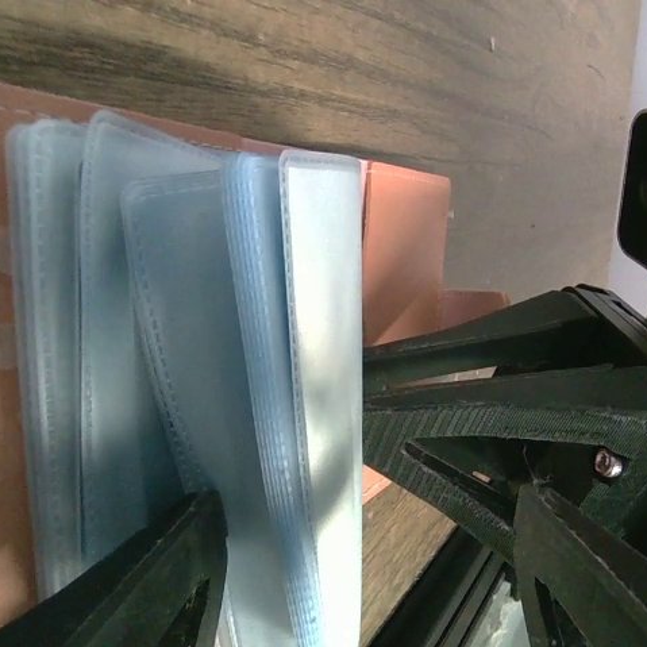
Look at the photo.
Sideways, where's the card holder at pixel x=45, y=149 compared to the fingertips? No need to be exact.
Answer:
left 0.04 metres
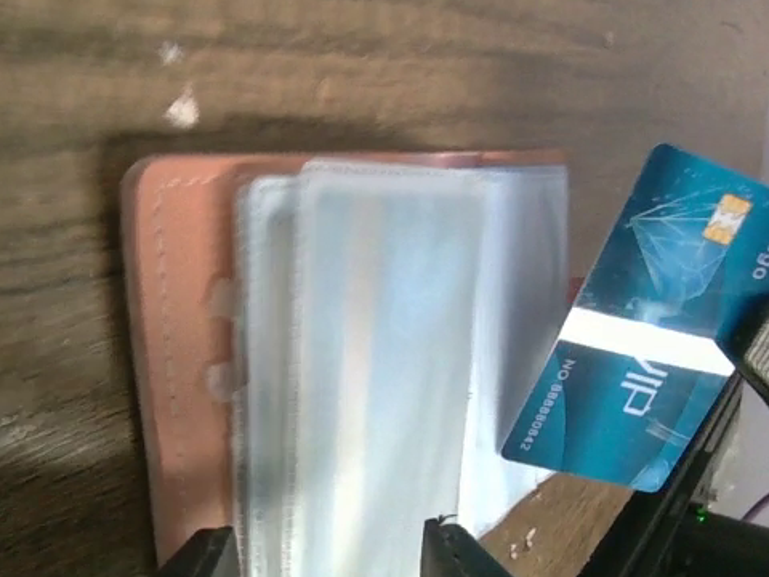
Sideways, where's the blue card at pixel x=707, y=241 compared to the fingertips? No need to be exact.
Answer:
right 0.09 metres
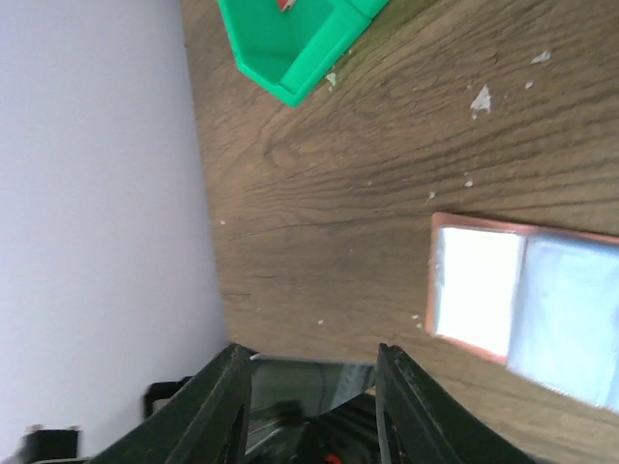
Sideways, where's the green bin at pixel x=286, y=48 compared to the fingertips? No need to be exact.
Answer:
left 0.03 metres
